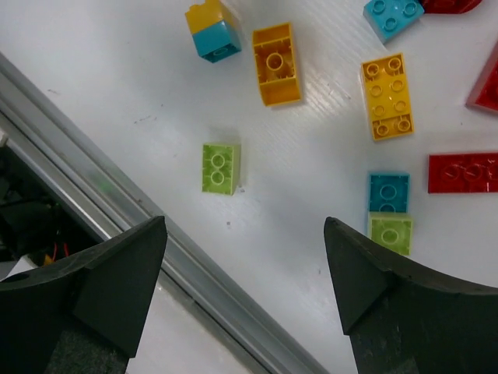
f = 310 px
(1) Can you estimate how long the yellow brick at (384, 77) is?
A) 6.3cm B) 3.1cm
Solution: A) 6.3cm
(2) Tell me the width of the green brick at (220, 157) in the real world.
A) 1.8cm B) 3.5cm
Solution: B) 3.5cm
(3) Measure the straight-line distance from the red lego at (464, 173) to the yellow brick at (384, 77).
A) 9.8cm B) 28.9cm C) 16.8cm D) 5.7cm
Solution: A) 9.8cm
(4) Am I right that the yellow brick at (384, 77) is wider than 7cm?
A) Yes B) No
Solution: B) No
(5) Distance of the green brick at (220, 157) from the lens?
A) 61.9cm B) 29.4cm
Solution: B) 29.4cm
